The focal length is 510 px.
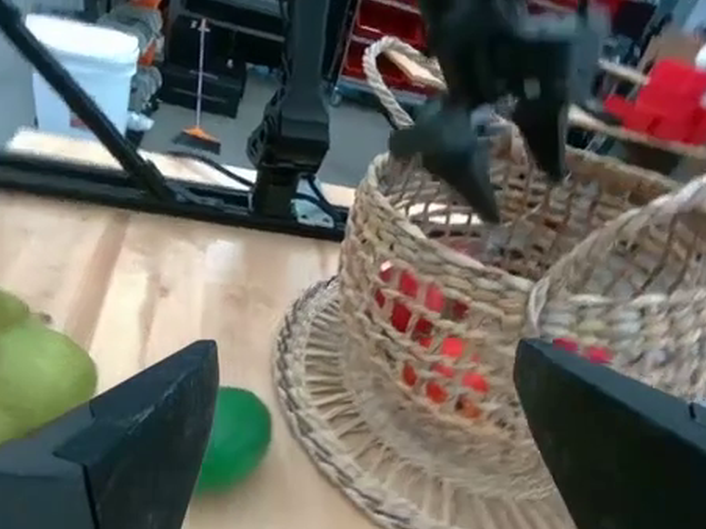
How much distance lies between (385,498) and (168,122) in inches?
117.85

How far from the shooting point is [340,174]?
299.7 cm

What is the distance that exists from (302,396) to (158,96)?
3.221 m

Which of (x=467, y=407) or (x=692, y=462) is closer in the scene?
(x=692, y=462)

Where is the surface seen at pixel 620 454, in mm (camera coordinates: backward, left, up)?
(-77, -39, -28)

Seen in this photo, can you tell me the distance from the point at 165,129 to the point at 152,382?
3.070 metres

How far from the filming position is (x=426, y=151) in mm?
352

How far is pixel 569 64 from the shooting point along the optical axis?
1.131ft

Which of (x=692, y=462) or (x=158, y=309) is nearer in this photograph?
(x=692, y=462)

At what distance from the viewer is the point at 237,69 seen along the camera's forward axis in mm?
3489

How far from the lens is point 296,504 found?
0.357m

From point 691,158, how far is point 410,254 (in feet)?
11.127

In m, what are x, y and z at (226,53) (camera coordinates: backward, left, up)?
(-3.469, 0.889, 1.465)

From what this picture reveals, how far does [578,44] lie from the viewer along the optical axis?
0.335 meters

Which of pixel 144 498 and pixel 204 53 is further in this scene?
pixel 204 53

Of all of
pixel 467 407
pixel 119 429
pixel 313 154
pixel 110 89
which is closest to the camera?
pixel 119 429

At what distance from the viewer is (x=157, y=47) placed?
2878 mm

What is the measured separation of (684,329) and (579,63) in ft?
0.601

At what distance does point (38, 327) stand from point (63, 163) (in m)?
0.356

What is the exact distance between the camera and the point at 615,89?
11.610 ft

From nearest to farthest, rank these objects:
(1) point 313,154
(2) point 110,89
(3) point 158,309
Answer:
(3) point 158,309 < (1) point 313,154 < (2) point 110,89

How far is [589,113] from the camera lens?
2.748 m

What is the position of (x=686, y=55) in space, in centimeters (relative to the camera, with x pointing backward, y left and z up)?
(-298.5, -186.8, 117.7)
